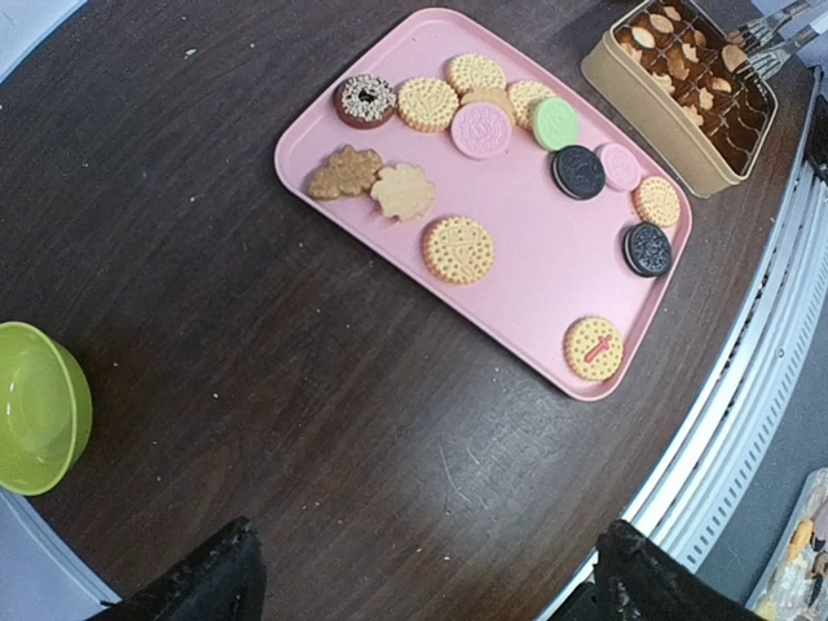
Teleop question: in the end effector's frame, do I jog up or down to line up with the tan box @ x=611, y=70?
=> up
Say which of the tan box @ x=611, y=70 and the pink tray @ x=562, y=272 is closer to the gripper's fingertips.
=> pink tray
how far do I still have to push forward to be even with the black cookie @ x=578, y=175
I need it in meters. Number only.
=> 0.275
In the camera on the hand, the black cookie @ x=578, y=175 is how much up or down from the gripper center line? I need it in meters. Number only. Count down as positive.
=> -0.063
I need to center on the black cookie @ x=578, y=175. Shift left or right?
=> right
